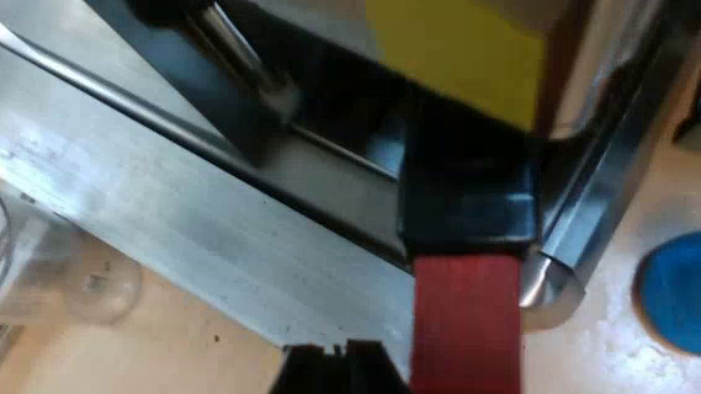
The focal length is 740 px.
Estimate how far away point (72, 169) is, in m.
0.315
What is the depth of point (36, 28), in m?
0.293
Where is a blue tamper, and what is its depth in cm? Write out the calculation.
Position in the image: (674, 305)
Endpoints: (667, 241), (667, 342)
Apparent size = 342 − 241 = 101 px
Physical size ≈ 4.1 cm
Distance from the camera = focal length × physical size ÷ apparent size = 740 × 4.1 ÷ 101 = 30.0 cm
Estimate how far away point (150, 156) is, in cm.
31.0
